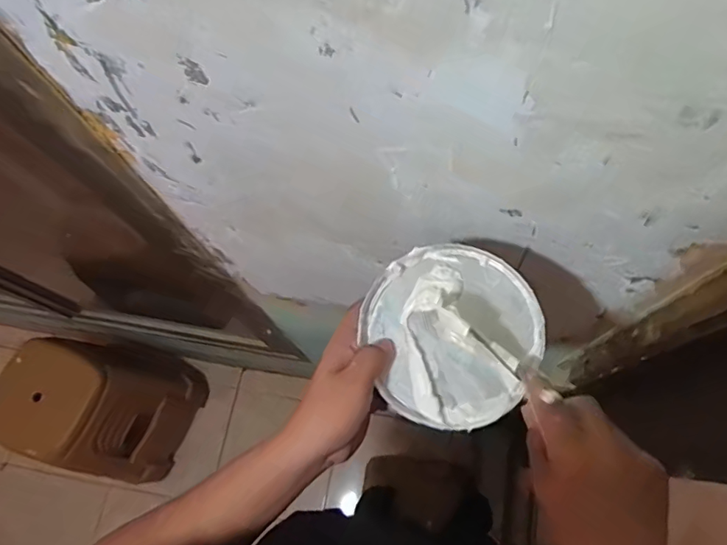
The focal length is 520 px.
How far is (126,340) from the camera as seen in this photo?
1.620 m

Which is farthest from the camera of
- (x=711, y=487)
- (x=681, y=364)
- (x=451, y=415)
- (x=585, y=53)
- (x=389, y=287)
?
(x=681, y=364)

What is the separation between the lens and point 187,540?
412mm

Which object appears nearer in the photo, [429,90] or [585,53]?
[585,53]

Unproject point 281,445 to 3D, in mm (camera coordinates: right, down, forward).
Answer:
(-65, 136, 416)

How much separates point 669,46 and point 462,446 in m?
1.629

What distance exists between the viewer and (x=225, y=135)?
432 mm

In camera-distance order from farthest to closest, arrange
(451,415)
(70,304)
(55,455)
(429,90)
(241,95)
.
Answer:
1. (70,304)
2. (55,455)
3. (451,415)
4. (241,95)
5. (429,90)

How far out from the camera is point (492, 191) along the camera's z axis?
17.29 inches

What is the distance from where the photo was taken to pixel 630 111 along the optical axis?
31.4 cm

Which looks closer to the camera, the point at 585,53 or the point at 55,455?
the point at 585,53

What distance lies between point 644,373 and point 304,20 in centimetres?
71.6

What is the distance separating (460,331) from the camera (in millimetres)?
388

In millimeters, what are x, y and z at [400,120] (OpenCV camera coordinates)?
(27, -109, 376)

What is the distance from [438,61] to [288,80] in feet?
0.359

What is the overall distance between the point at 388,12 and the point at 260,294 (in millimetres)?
657

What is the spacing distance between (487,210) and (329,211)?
0.558 ft

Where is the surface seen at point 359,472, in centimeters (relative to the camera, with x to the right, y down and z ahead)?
(-1.4, 68.8, 180.5)

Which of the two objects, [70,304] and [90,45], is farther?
[70,304]

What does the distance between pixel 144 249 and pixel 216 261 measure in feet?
2.060

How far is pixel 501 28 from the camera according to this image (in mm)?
275

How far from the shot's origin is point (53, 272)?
1733 millimetres

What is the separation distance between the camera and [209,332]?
159.3 cm
